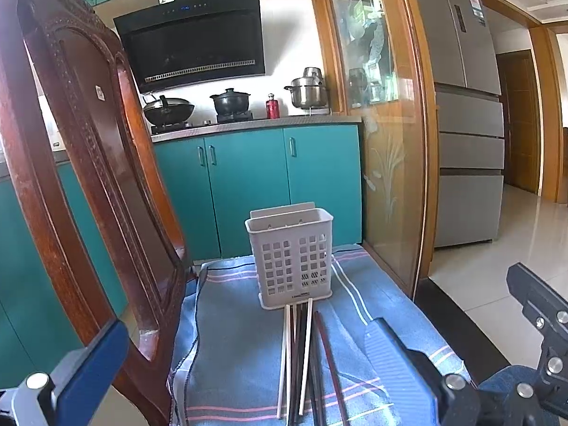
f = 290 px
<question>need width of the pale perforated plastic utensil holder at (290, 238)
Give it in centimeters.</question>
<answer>Around 13.5 cm, I'd say.</answer>
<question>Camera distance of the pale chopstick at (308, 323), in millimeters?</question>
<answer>443 mm from the camera.</answer>
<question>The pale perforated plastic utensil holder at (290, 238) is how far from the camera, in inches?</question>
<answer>I'd say 18.5 in.</answer>
